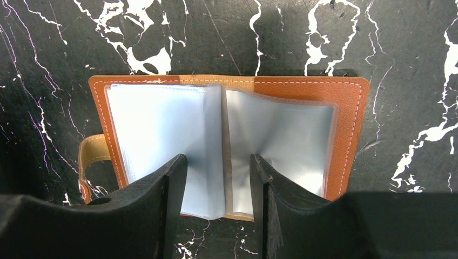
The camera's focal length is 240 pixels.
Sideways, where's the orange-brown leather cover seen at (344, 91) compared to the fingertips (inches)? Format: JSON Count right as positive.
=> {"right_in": 3}
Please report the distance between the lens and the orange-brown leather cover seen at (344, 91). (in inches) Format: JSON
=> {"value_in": 5}
